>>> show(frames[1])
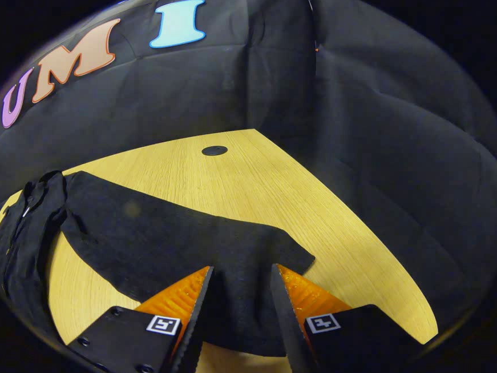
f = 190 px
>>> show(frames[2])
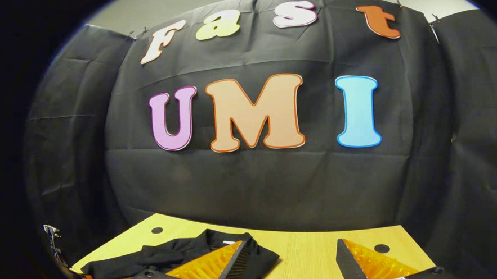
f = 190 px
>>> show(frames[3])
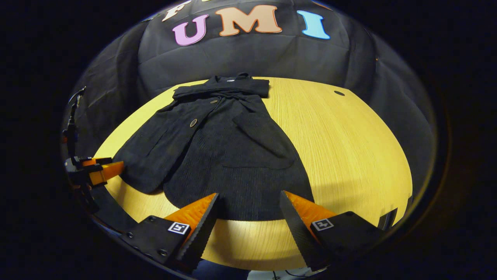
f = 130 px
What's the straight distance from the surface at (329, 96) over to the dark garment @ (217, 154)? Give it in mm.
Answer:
476
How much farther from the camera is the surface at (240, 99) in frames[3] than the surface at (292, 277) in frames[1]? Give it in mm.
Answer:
221
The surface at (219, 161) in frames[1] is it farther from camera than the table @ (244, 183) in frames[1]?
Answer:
yes
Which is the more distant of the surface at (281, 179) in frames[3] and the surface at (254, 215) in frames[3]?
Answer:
surface at (281, 179) in frames[3]
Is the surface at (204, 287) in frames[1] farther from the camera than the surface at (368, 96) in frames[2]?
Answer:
no
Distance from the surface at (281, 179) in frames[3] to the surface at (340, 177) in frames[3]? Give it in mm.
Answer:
102
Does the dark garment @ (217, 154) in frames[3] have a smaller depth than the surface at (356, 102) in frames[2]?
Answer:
yes
